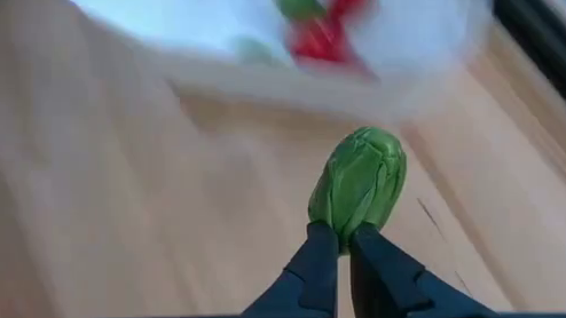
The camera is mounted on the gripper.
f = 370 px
Determine whether point 38,39 is positioned farther from the camera than point 466,105.
yes

Point 94,160 and point 332,279: which of them is farther from the lens?
point 94,160

is point 462,224 further away than 50 centimetres from cam
no

Distance of point 462,36 from camera < 50 centimetres?
yes

